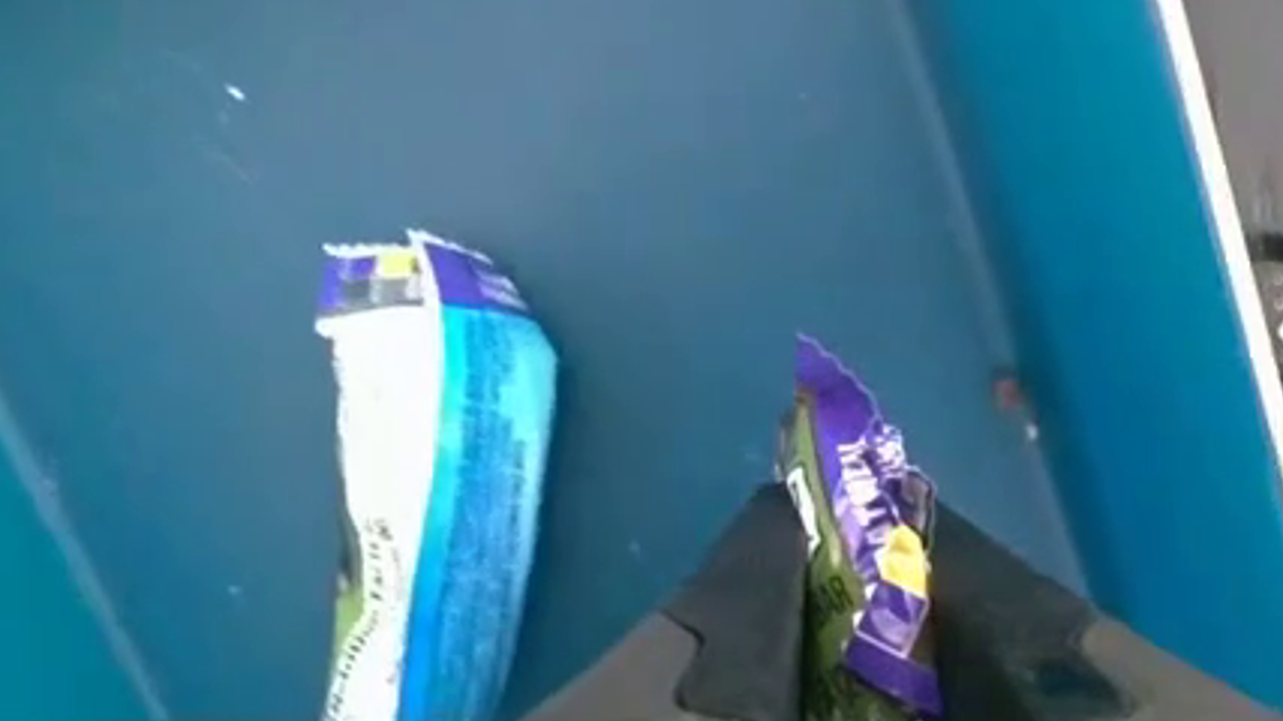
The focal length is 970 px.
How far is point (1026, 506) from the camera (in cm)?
17.2
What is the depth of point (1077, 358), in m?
0.148
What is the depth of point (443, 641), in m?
0.149
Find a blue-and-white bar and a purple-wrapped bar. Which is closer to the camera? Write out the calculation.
Blue-and-white bar: at (434, 503), depth: about 14.6 cm
Purple-wrapped bar: at (857, 560), depth: about 8.3 cm
Compare the depths: 8.3 < 14.6
Answer: purple-wrapped bar
